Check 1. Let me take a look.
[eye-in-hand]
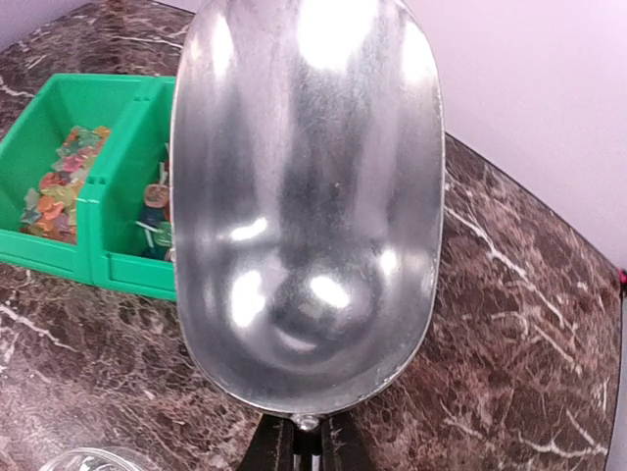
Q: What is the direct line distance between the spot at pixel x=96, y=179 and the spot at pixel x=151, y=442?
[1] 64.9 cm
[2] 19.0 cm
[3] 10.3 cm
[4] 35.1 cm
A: 2
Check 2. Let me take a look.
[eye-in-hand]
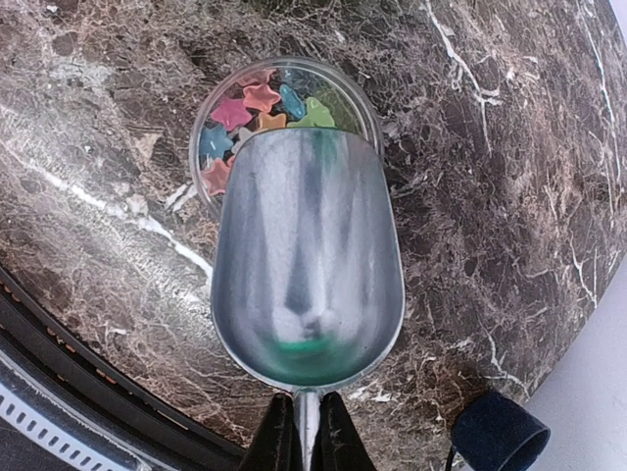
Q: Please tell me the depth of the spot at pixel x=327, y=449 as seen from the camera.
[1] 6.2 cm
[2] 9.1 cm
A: 1
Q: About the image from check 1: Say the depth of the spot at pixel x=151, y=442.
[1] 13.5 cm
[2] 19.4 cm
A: 2
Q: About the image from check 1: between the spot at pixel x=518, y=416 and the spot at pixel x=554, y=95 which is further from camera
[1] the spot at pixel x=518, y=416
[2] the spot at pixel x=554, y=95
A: 2
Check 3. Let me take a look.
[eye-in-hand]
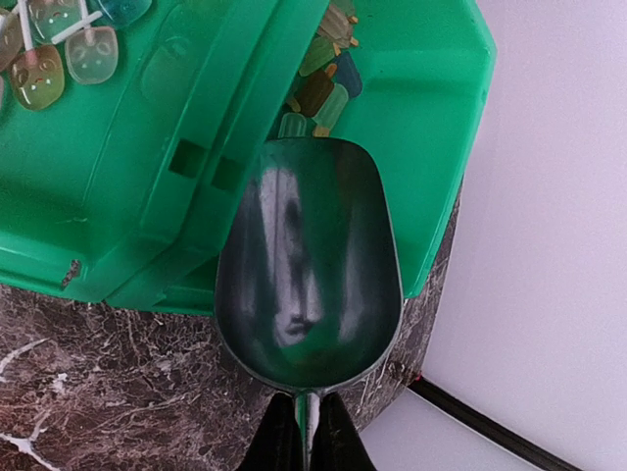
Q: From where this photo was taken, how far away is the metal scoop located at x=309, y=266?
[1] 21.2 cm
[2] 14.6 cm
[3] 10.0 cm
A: 3
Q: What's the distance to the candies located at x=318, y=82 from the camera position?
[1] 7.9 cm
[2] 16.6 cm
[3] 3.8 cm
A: 2
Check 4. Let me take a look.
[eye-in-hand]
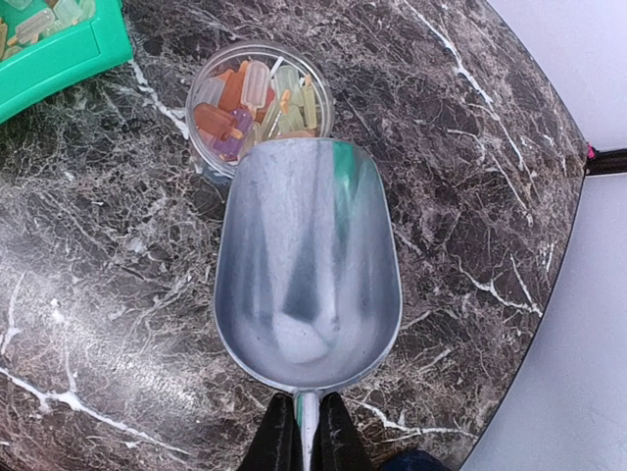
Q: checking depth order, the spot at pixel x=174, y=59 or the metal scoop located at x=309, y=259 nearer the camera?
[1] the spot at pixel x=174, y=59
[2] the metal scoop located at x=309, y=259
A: 2
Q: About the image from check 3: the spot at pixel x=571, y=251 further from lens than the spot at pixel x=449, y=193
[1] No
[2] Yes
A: 2
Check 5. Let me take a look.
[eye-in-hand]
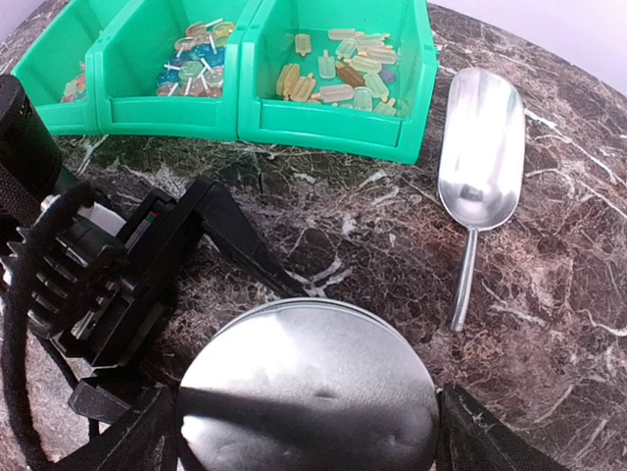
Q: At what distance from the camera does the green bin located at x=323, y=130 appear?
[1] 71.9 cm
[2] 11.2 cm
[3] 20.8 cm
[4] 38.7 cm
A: 3
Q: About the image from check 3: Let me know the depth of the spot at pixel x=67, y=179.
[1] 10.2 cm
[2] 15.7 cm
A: 1
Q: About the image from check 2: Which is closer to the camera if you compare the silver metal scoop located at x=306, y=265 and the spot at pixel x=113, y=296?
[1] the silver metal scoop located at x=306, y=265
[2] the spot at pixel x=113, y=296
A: 1
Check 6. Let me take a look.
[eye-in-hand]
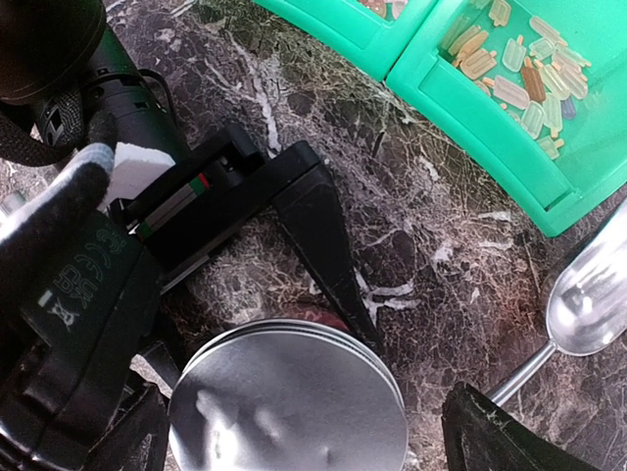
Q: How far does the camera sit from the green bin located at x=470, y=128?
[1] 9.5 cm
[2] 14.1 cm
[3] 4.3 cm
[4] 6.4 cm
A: 2
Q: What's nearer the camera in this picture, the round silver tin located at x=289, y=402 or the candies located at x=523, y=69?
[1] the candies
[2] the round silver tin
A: 2
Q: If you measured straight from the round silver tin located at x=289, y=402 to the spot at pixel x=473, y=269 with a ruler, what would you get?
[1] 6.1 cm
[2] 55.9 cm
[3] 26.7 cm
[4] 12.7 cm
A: 4
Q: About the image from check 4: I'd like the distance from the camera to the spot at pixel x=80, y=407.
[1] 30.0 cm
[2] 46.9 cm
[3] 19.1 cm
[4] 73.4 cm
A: 3
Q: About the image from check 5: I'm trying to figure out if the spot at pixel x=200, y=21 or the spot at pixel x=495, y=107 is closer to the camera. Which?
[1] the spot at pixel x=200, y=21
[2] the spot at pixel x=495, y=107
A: 2
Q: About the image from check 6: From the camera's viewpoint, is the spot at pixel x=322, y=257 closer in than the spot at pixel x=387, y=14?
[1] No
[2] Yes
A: 2
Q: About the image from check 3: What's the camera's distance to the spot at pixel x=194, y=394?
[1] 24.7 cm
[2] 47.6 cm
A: 1
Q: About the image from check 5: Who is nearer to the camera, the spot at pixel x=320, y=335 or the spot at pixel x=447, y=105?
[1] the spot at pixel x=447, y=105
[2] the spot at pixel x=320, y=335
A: 2
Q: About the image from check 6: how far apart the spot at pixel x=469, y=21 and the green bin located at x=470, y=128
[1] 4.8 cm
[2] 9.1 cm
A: 2
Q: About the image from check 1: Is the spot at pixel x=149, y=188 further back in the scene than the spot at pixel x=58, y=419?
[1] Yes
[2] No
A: 1
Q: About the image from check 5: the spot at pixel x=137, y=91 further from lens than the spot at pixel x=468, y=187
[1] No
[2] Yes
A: 2
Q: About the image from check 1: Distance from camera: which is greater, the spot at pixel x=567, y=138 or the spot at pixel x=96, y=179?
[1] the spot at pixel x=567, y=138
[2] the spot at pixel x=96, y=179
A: 1
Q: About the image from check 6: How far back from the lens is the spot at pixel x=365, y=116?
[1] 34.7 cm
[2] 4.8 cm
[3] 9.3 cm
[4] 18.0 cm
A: 4
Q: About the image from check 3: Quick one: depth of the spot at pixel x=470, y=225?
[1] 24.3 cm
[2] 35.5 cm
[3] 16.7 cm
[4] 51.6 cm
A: 4
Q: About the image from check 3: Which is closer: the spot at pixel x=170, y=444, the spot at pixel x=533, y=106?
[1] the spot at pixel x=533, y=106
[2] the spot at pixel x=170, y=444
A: 2
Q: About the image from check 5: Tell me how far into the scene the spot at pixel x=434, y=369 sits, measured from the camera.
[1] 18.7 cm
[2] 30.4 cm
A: 1
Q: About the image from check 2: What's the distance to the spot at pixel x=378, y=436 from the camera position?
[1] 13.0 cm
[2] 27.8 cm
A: 2
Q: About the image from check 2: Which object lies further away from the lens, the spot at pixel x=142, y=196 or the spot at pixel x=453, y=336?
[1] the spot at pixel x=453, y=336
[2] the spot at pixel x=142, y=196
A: 1
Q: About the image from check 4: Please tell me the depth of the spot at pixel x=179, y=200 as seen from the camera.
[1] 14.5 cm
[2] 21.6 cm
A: 2
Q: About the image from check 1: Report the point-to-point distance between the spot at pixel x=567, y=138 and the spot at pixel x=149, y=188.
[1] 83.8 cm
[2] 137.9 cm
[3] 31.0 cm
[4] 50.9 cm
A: 4
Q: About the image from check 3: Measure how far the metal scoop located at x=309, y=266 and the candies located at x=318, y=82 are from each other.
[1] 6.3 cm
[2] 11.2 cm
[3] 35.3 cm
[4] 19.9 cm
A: 2
